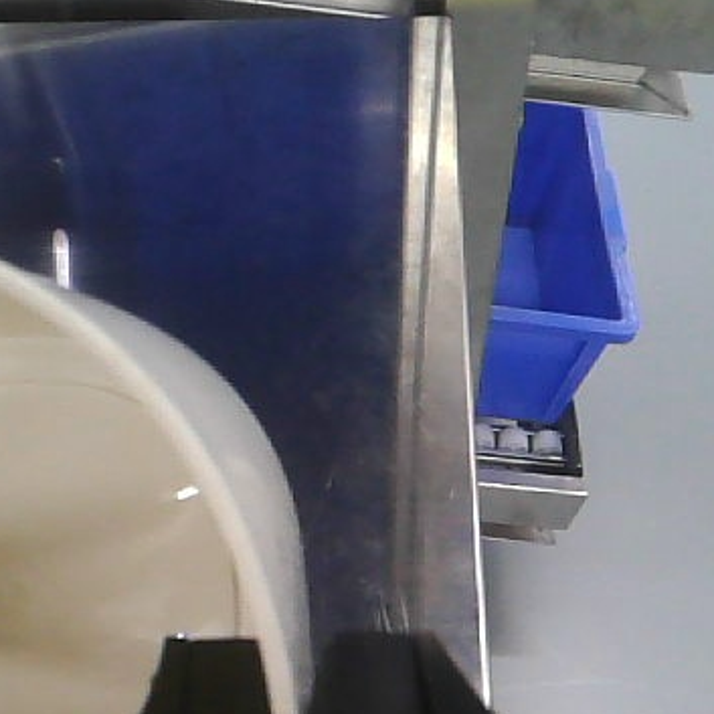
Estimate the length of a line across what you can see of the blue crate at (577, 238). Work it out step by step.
Real span ≈ 35.6 cm
Edge pixels: (548, 421), (596, 123)
Span in the image = √((596 − 548)² + (421 − 123)²) = 302 px
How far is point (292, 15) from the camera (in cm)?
51.9
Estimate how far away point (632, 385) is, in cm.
140.9
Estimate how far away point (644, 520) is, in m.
1.274
